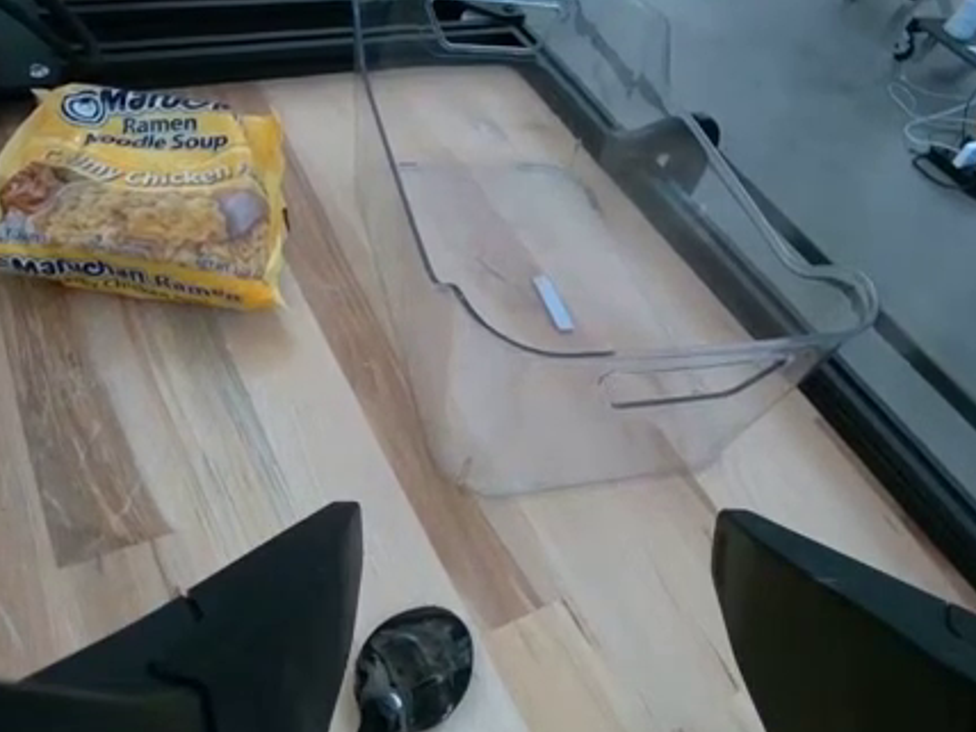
gripper line to the yellow ramen packet @ (x=135, y=201), vertical (wrist cam): Up by 1.1 in
left/right shift for the black spoon @ (x=413, y=662): Left by 1.2 in
the yellow ramen packet @ (x=135, y=201) horizontal side vs hand: Left
tool tip to the yellow ramen packet @ (x=135, y=201) along axis: 9.4 in
remaining stroke from the fingertips to the black spoon @ (x=413, y=662): 4.7 in
